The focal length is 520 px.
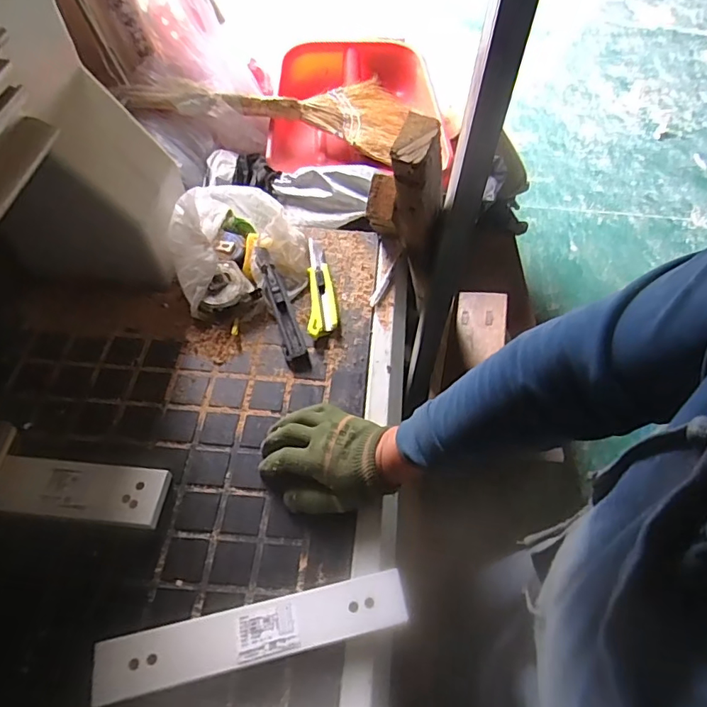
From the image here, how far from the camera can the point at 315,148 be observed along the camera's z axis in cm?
141.7

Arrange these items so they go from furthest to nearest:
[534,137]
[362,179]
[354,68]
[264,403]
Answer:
[534,137] > [354,68] > [362,179] > [264,403]

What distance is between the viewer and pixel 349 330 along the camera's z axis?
744mm

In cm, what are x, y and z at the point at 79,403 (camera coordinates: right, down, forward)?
(-34.4, 6.0, 68.2)

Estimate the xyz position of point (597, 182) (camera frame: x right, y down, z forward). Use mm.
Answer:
(1153, -810, 2317)

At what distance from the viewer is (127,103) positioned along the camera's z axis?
3.748 ft

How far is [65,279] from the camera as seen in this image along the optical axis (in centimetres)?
77.2

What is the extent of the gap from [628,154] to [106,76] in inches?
89.34

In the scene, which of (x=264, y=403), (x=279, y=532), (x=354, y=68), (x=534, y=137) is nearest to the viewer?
(x=279, y=532)

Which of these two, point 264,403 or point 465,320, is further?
point 465,320

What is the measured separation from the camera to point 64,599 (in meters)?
0.570

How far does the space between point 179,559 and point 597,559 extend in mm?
441

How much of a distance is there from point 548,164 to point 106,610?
2.451 meters

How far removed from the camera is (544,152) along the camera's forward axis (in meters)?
2.426

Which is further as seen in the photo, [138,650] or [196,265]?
[196,265]

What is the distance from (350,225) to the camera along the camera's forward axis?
1141mm

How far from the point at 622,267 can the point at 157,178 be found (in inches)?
71.29

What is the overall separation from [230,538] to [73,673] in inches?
7.00

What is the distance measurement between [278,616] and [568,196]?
222.1cm

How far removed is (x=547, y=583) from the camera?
0.408 meters

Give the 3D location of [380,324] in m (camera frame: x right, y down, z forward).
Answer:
(0.041, -0.045, 0.758)

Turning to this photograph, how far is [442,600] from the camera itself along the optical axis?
749 millimetres

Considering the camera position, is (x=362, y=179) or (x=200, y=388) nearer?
(x=200, y=388)
